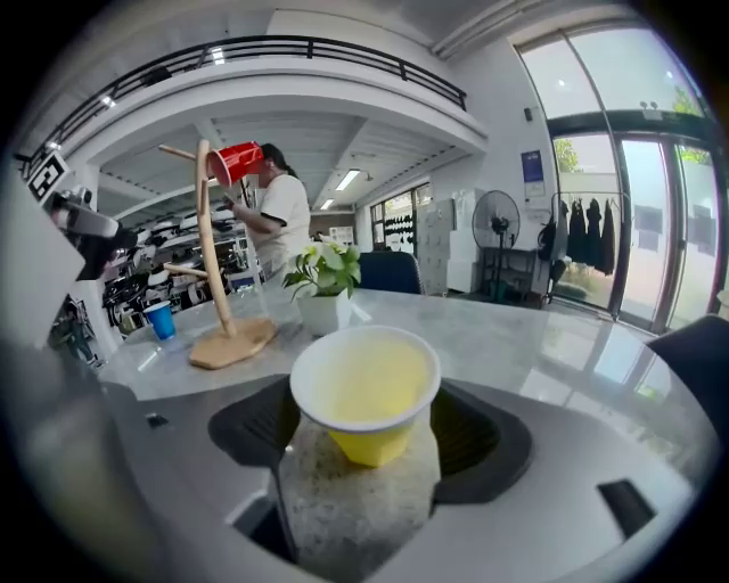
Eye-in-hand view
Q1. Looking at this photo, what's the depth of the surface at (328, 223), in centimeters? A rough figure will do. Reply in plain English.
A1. The depth of the surface at (328, 223) is 558 centimeters.

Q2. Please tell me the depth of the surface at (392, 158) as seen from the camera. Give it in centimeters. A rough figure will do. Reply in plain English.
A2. The surface at (392, 158) sits 308 centimeters from the camera.

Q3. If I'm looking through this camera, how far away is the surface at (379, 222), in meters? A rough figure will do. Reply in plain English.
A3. The distance from the camera to the surface at (379, 222) is 5.56 meters.

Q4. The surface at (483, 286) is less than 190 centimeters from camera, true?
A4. Nope

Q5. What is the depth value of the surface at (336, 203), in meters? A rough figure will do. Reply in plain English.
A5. The z-distance from the camera to the surface at (336, 203) is 5.37 meters.

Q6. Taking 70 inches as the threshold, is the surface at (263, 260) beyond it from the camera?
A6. Nope

